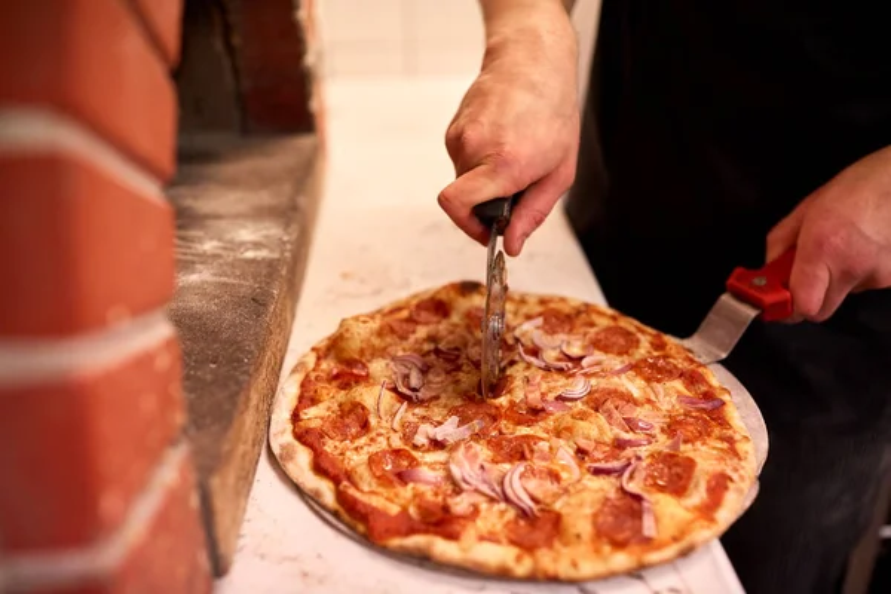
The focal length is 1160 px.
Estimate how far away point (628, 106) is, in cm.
97.5
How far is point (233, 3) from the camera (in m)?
1.057
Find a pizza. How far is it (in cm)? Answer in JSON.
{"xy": [520, 452], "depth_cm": 72.5}
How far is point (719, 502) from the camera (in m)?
0.687
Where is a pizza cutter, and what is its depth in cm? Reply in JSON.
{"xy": [493, 288], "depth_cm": 77.1}
